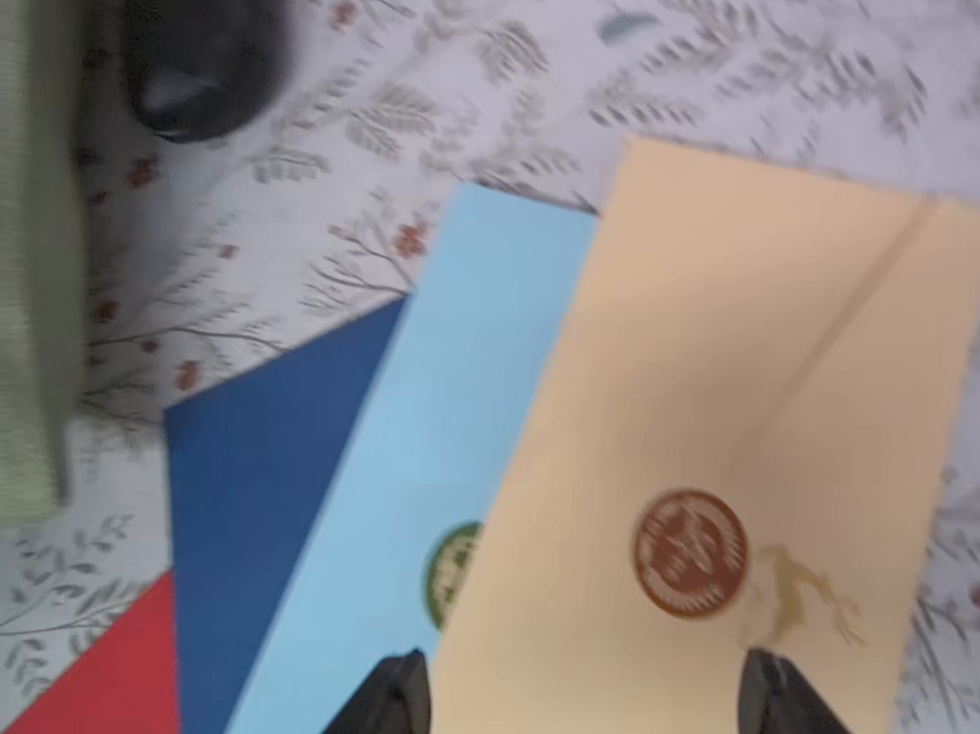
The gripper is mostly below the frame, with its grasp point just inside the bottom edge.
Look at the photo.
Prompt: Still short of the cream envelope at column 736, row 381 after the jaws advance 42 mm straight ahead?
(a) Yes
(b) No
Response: a

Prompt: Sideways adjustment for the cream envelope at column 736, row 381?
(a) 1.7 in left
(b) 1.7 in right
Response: b

